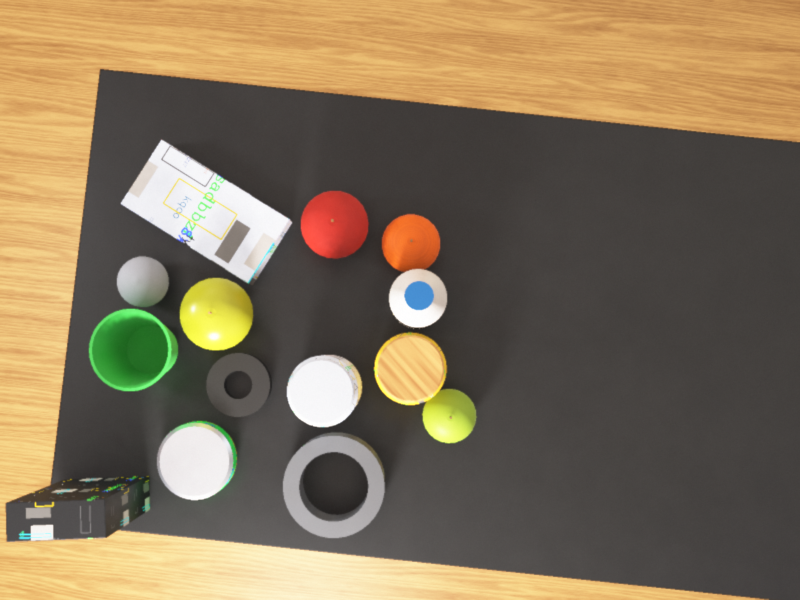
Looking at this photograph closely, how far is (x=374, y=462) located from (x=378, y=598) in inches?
33.94

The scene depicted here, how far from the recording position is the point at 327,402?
3.551ft

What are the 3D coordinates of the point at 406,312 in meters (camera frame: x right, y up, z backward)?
(0.007, -0.013, -1.098)

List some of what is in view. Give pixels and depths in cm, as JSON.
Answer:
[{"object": "bottle", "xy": [417, 298], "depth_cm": 107.1}, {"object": "ball", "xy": [142, 281], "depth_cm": 116.6}]

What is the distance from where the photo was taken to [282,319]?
1220mm

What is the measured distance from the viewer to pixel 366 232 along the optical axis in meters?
1.183

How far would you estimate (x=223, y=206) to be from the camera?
1.192 metres

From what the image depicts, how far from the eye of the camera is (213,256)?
118.9cm

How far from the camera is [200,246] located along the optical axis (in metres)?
1.190

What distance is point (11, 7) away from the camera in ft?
6.537

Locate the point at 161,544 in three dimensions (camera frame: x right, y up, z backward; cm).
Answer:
(-43.8, -44.9, -194.9)

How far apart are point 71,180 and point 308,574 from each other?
0.851m

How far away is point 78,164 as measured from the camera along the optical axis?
1980mm

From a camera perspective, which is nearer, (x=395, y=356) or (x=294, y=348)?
(x=395, y=356)

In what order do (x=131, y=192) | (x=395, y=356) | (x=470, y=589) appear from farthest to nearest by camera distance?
(x=470, y=589) → (x=131, y=192) → (x=395, y=356)

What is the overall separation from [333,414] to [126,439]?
0.924 feet

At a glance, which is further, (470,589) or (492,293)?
(470,589)

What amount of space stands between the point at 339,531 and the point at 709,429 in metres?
0.436
